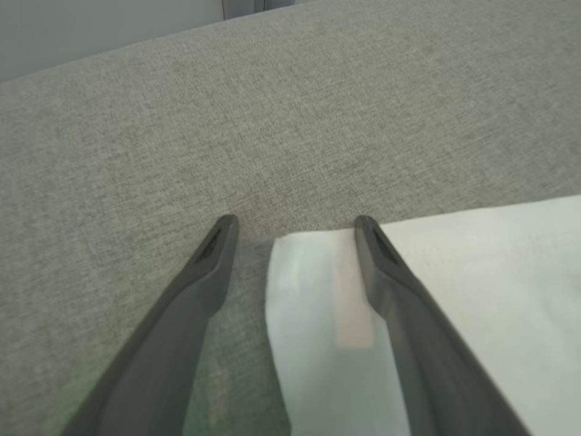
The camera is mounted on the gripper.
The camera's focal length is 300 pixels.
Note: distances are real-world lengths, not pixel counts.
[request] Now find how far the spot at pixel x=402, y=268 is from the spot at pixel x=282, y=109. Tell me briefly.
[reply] Straight line: 82 millimeters.
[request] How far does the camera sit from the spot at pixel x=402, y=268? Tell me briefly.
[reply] Roughly 83 millimeters.
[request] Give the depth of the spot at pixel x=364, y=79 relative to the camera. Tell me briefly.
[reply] Looks like 134 millimeters.
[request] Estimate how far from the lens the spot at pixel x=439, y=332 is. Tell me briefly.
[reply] Roughly 67 millimeters from the viewpoint.
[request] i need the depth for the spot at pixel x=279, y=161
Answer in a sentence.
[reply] It's about 117 millimeters away.
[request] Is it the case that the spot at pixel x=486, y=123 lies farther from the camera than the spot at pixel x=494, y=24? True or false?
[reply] false
